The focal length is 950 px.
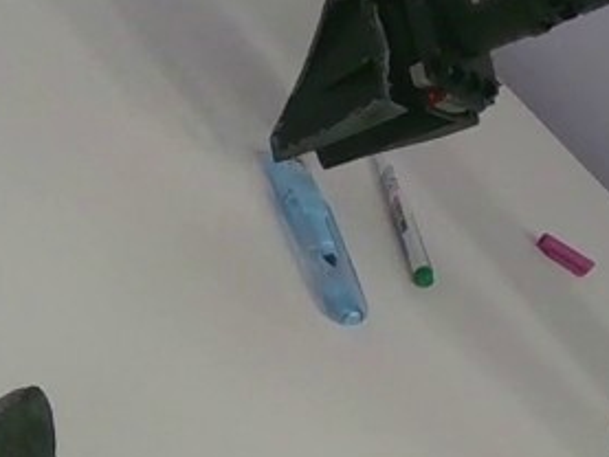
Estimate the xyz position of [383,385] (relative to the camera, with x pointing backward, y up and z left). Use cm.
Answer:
(-43.3, -7.3, -3.7)

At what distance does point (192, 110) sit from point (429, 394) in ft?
0.65

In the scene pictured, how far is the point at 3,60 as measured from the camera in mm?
456

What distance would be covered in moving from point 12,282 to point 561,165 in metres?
0.52

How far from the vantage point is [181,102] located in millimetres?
518

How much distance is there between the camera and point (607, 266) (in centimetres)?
67.0

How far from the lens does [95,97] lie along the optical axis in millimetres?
476

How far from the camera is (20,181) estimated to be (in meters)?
0.40

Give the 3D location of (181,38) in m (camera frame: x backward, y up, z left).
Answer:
(-0.571, 0.111, 0.072)

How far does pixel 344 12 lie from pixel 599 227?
0.34 m

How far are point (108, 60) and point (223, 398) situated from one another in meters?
0.22

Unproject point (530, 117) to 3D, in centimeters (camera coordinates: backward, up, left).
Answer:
(-80.0, 9.3, -19.3)

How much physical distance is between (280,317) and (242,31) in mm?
258

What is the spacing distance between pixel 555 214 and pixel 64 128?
38.1 cm

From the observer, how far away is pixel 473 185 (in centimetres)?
64.2

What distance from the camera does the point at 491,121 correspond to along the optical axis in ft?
2.45

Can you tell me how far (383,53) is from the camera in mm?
438

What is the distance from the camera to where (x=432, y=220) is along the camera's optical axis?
22.55 inches
